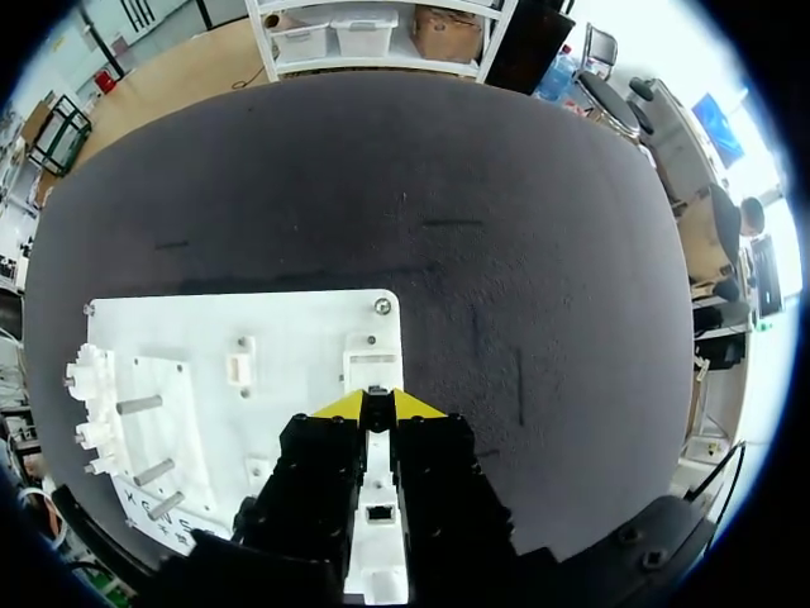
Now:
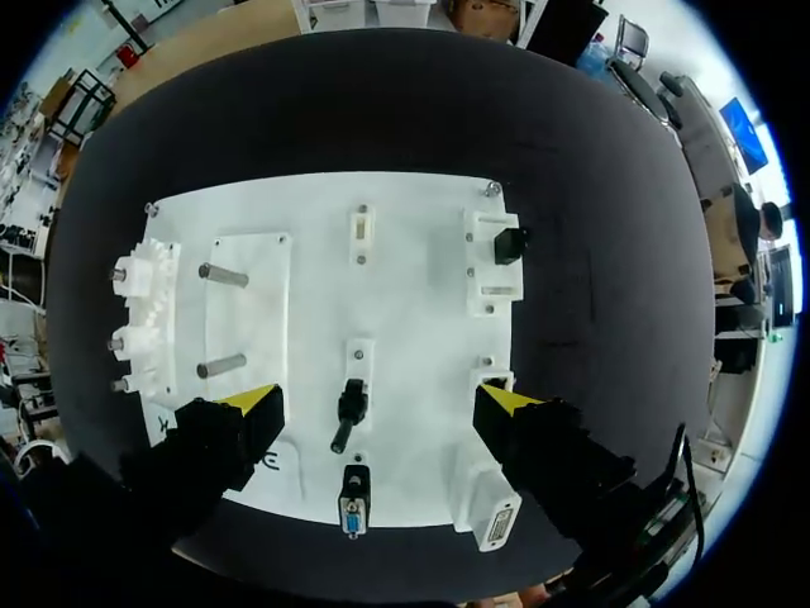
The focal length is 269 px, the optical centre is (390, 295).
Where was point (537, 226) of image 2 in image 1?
[447, 330]
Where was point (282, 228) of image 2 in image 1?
[183, 353]
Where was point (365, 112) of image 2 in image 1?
[254, 208]
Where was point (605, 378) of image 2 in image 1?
[538, 474]
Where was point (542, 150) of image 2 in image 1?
[463, 225]
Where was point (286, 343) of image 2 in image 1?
[201, 456]
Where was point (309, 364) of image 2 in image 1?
[222, 474]
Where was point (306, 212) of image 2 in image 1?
[199, 338]
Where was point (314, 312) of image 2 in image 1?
[217, 433]
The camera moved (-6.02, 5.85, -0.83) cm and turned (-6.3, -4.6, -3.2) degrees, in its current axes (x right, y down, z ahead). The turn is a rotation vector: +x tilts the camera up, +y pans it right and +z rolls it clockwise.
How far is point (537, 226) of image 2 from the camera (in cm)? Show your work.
Match in image 1: (447, 330)
Lens distortion: too large to triangulate
Depth by eye ~ 16.9 cm
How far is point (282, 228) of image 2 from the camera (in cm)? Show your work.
Match in image 1: (183, 353)
Lens distortion: too large to triangulate
Depth by eye ~ 16.0 cm
